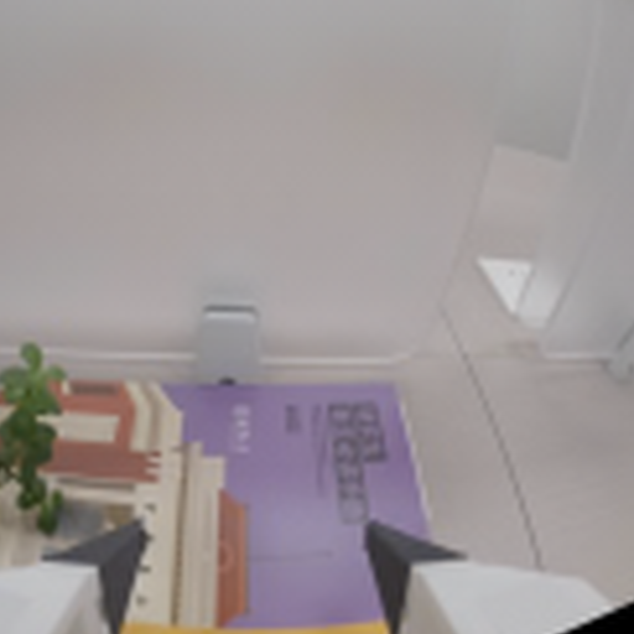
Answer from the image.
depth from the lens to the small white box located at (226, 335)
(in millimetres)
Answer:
250 millimetres
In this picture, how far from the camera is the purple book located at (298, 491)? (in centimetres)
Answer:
22.3 centimetres
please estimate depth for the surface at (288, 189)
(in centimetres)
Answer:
21.6 centimetres
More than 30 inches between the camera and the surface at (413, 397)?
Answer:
no
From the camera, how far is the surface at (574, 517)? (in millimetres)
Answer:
240 millimetres
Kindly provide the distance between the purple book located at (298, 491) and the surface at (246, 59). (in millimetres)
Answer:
207 millimetres
